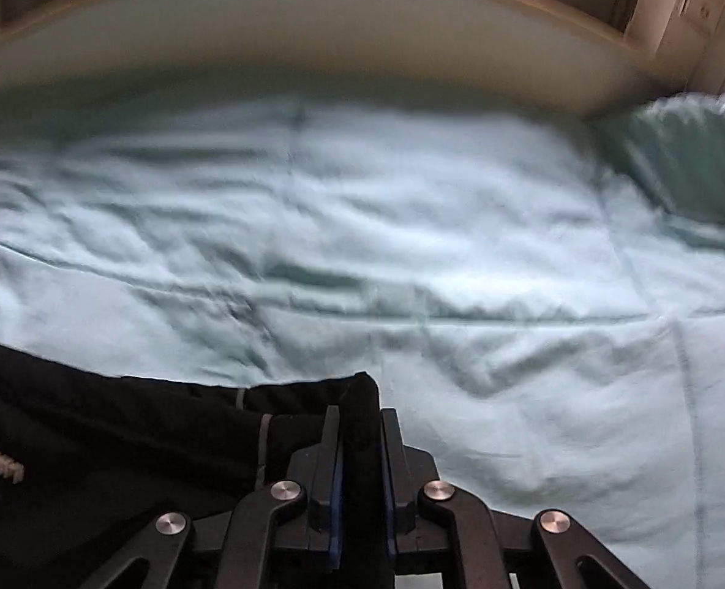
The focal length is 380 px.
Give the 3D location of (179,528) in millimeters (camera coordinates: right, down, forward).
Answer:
(-37, 47, 59)

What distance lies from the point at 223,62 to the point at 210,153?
196 millimetres

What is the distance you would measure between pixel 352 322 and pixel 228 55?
440 millimetres

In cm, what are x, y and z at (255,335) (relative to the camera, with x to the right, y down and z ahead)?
(-8.1, 3.0, 27.5)

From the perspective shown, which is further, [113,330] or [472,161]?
[472,161]

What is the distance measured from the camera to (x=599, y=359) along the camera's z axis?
0.247 m

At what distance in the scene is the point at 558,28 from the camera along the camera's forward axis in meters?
0.365

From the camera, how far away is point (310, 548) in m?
0.061

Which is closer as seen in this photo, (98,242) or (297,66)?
(98,242)

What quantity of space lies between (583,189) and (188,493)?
47.0 cm

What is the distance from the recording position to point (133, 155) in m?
0.373

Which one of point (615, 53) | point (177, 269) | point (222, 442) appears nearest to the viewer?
point (222, 442)

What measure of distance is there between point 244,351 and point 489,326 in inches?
7.27

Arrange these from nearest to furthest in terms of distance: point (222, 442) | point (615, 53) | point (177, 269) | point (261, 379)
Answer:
point (222, 442) → point (261, 379) → point (177, 269) → point (615, 53)

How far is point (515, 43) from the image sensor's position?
39.7cm

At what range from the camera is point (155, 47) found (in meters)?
0.415

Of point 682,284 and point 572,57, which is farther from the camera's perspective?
point 572,57

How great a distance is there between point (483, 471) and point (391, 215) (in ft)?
0.743

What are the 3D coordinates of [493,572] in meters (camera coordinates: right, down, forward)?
(0.023, 0.047, 0.049)

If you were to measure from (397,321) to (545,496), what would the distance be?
16.6 cm

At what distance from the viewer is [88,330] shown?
26.1cm

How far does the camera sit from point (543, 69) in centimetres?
42.0

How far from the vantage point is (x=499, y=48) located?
0.408 metres
